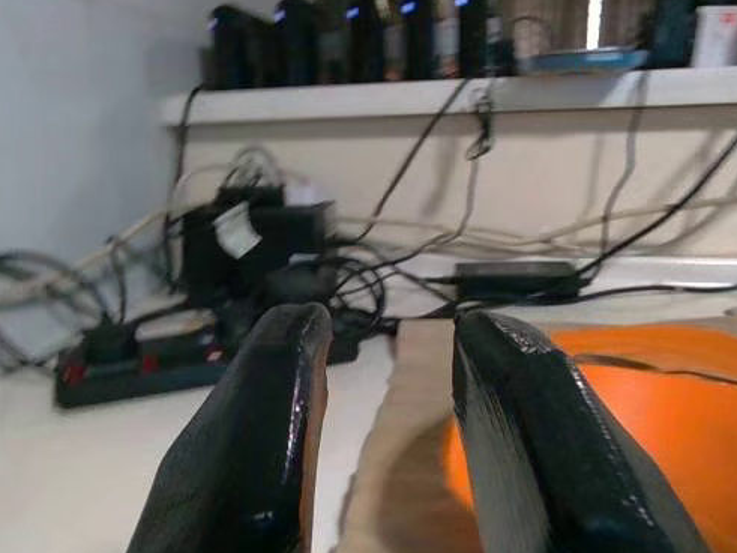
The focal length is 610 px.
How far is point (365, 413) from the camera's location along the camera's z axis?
0.47 m

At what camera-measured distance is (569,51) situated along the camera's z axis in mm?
642

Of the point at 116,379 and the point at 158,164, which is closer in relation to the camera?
the point at 116,379

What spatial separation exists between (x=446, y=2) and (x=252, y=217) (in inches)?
15.00

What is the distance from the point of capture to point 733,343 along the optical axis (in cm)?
51.6

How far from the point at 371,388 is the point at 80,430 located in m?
0.23

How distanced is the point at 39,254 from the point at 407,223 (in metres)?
0.41

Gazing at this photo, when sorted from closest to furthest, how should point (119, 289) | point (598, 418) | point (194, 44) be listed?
point (598, 418)
point (119, 289)
point (194, 44)

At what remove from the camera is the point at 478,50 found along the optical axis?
0.73m

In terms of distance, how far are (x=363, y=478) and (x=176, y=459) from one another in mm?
336

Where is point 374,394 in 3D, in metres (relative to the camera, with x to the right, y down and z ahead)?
(0.005, 0.096, 0.497)

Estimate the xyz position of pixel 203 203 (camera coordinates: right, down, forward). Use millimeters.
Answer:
(-193, -84, 707)

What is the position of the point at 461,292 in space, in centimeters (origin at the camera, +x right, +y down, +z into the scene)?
(10.6, 1.9, 70.3)

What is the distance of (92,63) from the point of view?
645mm

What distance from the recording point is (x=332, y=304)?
598mm

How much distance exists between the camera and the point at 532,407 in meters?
0.07

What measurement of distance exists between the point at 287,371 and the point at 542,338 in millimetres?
37

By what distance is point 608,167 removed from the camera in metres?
0.70

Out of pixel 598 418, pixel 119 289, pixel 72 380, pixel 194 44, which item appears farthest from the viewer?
pixel 194 44

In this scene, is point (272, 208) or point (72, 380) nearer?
point (72, 380)

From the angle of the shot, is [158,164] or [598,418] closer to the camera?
[598,418]

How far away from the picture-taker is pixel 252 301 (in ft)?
1.81
